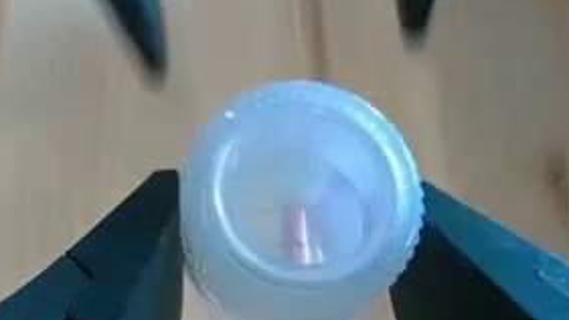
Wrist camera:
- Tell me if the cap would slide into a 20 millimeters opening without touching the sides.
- nope
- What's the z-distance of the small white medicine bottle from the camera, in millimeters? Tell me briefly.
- Around 84 millimeters.
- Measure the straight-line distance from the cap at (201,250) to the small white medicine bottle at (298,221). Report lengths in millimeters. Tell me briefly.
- Estimated: 13 millimeters.
